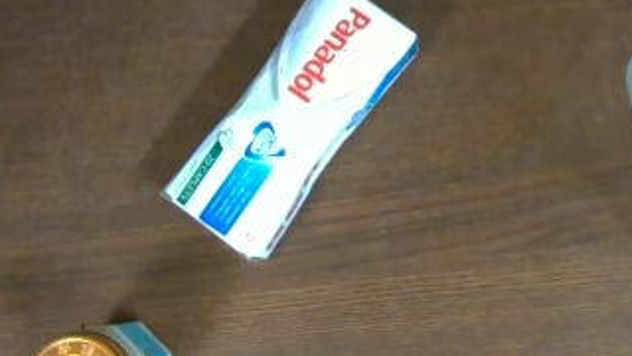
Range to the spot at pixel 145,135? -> 32.5 centimeters, roughly.
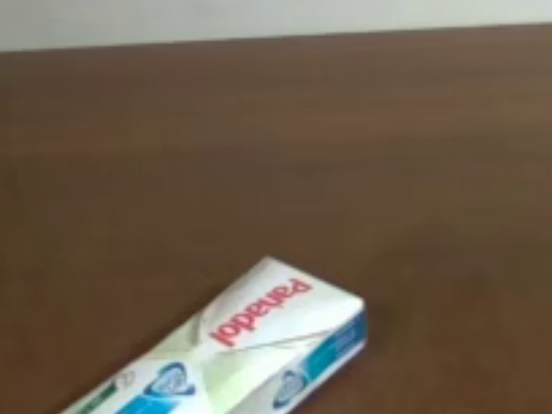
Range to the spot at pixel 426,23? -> 61.8 centimeters, roughly.
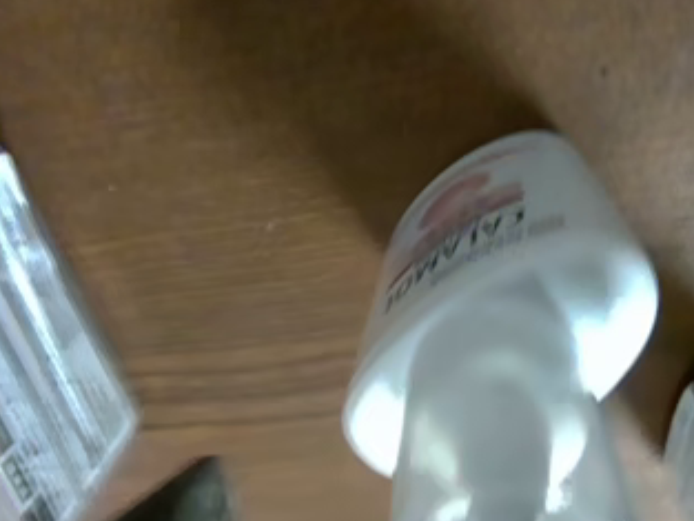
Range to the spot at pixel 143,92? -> 21.2 centimeters, roughly.
